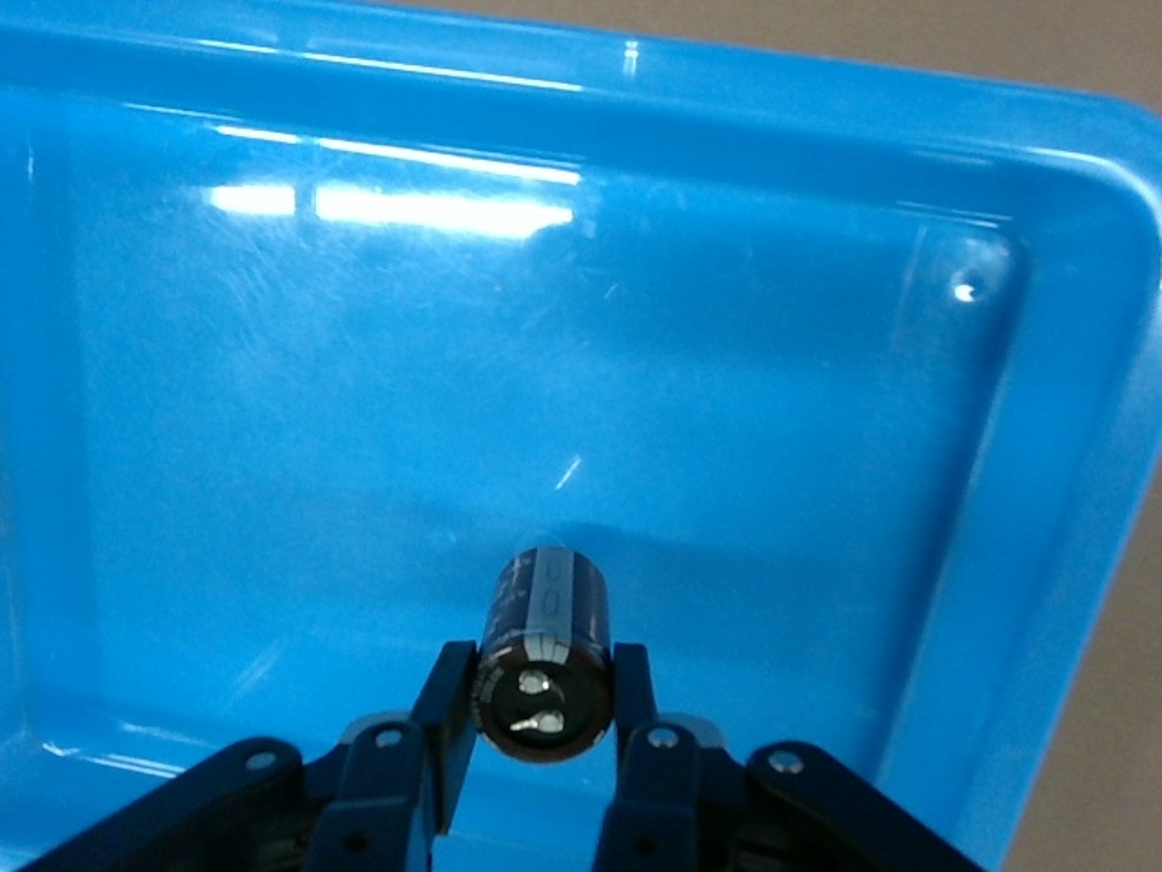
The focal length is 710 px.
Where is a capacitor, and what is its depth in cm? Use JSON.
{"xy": [541, 691], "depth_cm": 14.3}
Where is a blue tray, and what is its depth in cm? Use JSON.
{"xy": [385, 300], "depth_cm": 19.0}
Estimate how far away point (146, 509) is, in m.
0.215
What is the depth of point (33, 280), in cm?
19.8
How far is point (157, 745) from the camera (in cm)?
23.9
